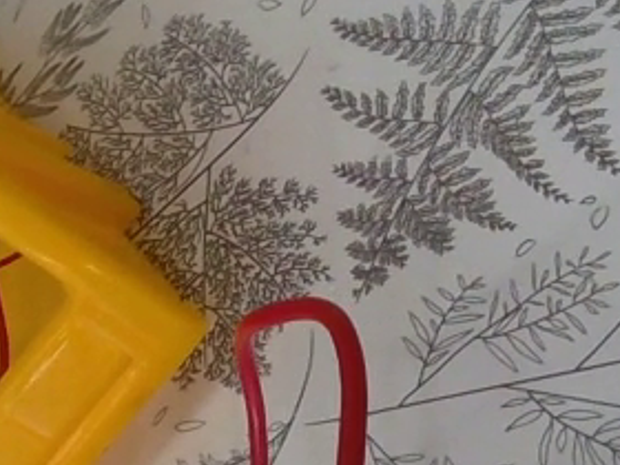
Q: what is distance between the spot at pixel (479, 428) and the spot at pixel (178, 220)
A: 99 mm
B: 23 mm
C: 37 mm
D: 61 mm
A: A: 99 mm
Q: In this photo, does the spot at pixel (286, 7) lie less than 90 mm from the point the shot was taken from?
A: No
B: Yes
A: A: No
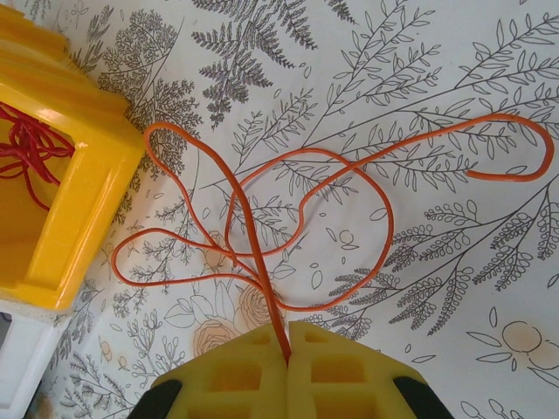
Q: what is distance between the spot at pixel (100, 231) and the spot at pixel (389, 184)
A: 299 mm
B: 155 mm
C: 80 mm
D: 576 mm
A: B: 155 mm
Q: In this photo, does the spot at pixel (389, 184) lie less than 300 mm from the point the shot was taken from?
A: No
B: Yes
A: B: Yes
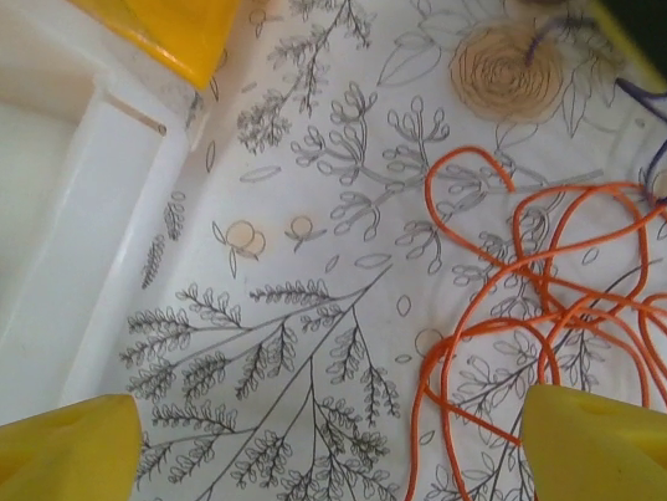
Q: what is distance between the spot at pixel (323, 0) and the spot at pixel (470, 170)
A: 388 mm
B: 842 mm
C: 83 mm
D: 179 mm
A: C: 83 mm
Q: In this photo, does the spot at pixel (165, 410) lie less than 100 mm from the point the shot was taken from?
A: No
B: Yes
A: A: No
